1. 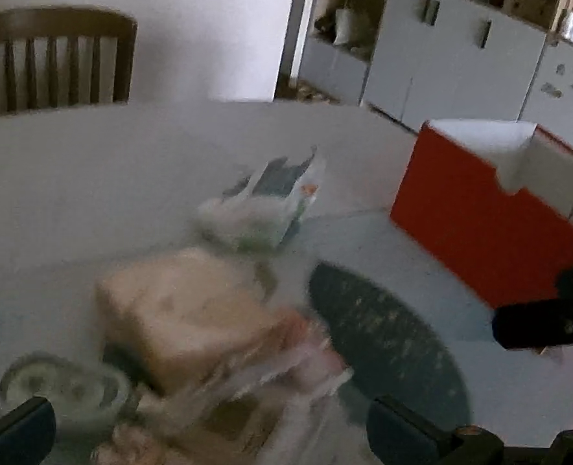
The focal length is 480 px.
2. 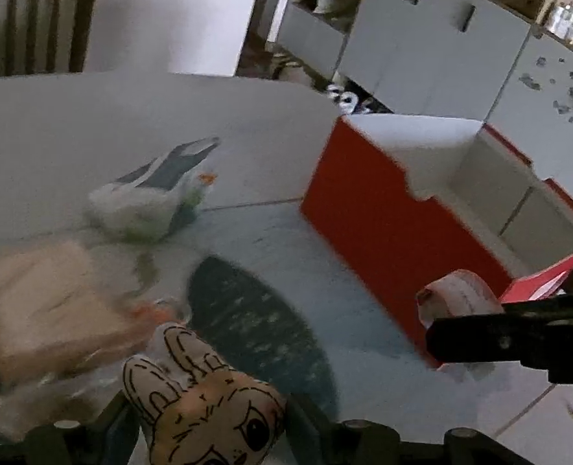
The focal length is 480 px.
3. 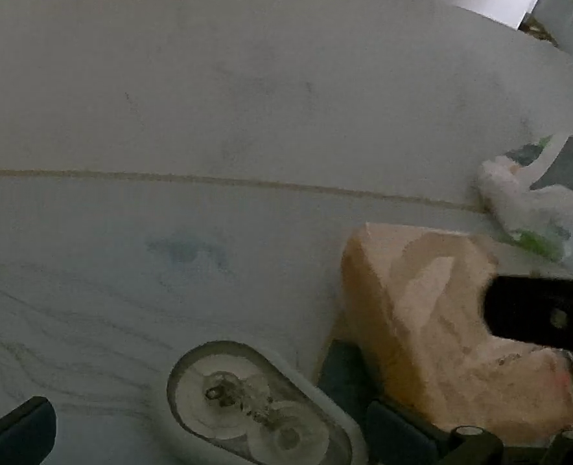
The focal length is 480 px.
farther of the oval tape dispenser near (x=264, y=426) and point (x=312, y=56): point (x=312, y=56)
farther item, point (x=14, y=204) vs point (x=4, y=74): point (x=4, y=74)
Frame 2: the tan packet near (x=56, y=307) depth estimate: 9.9 inches
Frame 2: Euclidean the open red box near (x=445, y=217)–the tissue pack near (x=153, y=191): 8.5 inches
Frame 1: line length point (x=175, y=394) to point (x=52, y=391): 2.5 inches
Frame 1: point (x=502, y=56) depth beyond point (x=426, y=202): 61.6 inches
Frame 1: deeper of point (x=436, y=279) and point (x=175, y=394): point (x=436, y=279)
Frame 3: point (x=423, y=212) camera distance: 10.3 inches
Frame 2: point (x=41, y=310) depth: 9.7 inches
